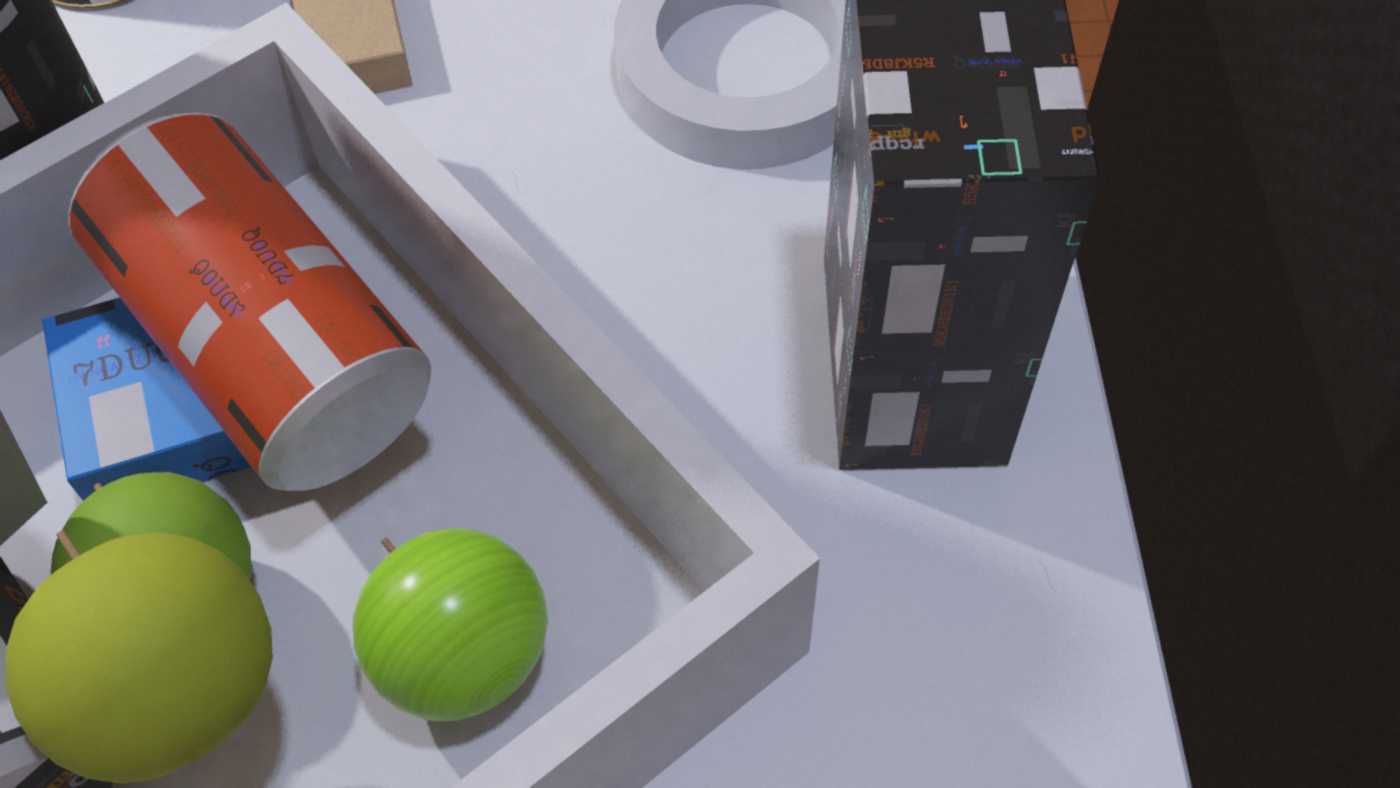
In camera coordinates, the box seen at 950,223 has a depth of 42.8 cm.
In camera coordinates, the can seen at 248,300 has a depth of 47.9 cm.
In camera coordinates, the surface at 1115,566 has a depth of 53.1 cm.
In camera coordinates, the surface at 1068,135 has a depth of 41.9 cm.
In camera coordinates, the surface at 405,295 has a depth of 59.3 cm.
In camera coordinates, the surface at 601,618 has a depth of 52.2 cm.
